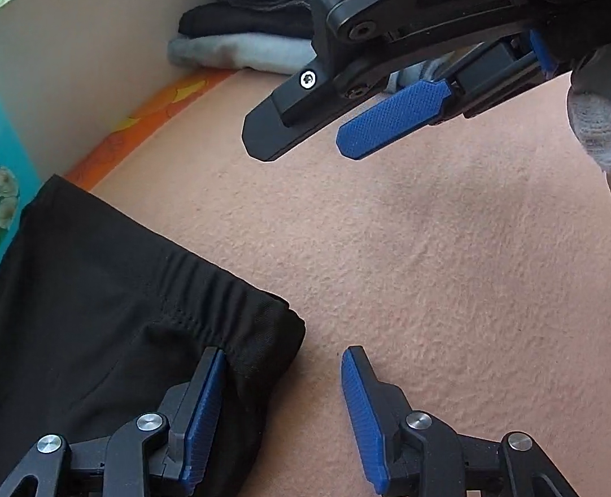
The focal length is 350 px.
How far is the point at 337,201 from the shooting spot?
6.97 inches

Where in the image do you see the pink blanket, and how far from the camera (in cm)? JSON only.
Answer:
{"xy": [461, 286], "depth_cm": 13.6}

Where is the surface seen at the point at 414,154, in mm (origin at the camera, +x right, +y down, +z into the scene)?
(65, -56, 193)

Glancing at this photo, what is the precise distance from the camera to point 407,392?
0.373 ft

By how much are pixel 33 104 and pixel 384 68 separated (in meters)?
0.299

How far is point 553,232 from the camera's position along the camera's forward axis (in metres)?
0.144

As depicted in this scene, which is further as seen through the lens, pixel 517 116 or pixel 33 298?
pixel 517 116

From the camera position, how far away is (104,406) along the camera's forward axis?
0.356ft

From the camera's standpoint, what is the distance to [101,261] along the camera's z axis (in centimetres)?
15.3

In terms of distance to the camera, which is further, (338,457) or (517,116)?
(517,116)

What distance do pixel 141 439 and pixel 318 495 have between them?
0.065m

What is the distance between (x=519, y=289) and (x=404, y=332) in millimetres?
57

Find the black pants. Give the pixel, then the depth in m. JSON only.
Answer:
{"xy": [88, 320], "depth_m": 0.137}

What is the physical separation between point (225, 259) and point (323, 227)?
5.0cm

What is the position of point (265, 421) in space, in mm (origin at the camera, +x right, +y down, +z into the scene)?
(-14, 62, 113)

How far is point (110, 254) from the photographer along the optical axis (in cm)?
15.4

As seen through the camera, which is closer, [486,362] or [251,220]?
[486,362]

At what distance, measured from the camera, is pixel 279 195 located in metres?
0.186

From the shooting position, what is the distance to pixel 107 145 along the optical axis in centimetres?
28.0
